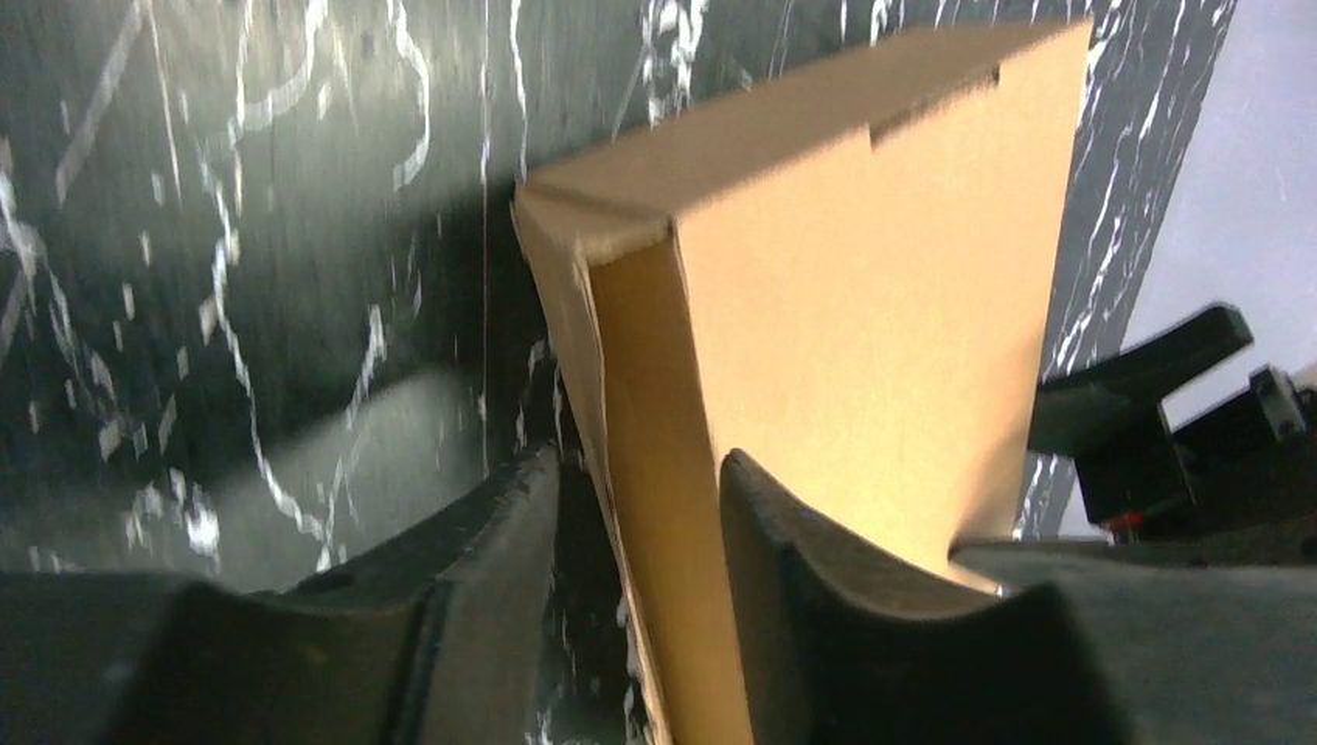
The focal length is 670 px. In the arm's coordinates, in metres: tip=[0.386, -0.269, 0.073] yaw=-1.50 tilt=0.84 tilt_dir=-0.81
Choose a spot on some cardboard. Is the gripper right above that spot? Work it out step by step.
Cardboard: pixel (792, 249)
Spot straight below the gripper: (513, 388)
Offset right in the image ≈ 0.038 m
Offset up in the image ≈ 0.043 m
Image right, in the arm's axes = (cos(yaw), sin(yaw)) = (cos(-1.50), sin(-1.50)) = (0.071, -0.997)
Image up, in the arm's axes = (-sin(yaw), cos(yaw)) = (0.997, 0.071)
Move = offset right × image right + offset up × image up = 0.038 × (0.071, -0.997) + 0.043 × (0.997, 0.071) = (0.046, -0.035) m
Goal = tip + move = (0.386, -0.269) + (0.046, -0.035) = (0.432, -0.304) m
Distance to move = √(0.046² + (-0.035)²) = 0.058 m
Lined up (within 0.02 m)? 0.058 ≥ 0.02, so no
